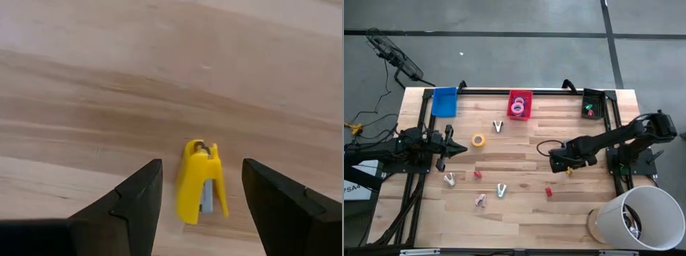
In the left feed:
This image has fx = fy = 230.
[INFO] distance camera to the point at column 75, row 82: 10 cm
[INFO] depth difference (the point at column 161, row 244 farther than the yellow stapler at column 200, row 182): 3 cm
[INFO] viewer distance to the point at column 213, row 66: 10 cm
